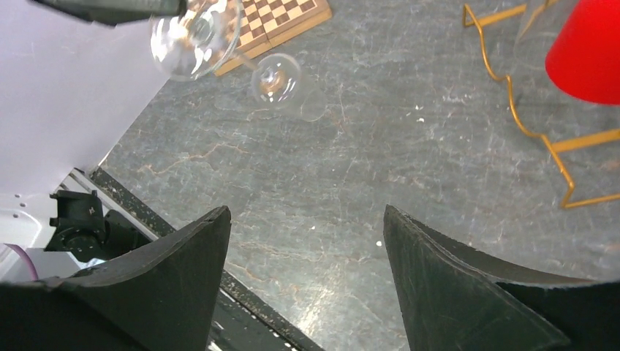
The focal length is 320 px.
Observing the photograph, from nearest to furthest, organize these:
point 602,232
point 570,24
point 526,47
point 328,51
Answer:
point 570,24
point 602,232
point 526,47
point 328,51

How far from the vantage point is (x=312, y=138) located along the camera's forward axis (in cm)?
53.9

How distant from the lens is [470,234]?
0.39 metres

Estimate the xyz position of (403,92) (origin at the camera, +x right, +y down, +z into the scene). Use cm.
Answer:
(15.6, -13.9, 51.9)

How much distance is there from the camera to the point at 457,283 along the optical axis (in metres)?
0.08

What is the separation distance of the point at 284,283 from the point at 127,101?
632mm

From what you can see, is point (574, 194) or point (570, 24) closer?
point (570, 24)

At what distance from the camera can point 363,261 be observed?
42.1 cm

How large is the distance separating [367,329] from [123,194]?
0.54 metres

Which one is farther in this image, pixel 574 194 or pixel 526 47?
pixel 526 47

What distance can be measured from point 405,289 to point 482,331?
0.05m

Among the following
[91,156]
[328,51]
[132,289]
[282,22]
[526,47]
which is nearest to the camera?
[132,289]

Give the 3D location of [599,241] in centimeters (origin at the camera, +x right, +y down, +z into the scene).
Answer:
(32.1, 7.2, 34.5)

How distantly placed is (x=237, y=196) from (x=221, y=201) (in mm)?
32

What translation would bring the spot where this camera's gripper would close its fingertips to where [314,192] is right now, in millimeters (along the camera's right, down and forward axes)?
(11, 8, 342)

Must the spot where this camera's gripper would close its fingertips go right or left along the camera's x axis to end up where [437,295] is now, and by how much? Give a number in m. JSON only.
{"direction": "right", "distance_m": 0.037}

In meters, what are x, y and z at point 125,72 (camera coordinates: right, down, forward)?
(-0.438, -0.250, 0.749)

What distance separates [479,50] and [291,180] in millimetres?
369

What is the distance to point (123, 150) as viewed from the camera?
0.70 metres

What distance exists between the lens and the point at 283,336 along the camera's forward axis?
1.357 feet

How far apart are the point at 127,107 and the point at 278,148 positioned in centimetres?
47.7

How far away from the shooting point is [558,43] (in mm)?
251

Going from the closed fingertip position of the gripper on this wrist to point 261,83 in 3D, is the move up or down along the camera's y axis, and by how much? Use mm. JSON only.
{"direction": "up", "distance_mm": 111}

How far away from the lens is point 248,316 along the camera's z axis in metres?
0.44

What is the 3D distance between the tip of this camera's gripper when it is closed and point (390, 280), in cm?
29.5

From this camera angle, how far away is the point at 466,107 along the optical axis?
0.47 metres
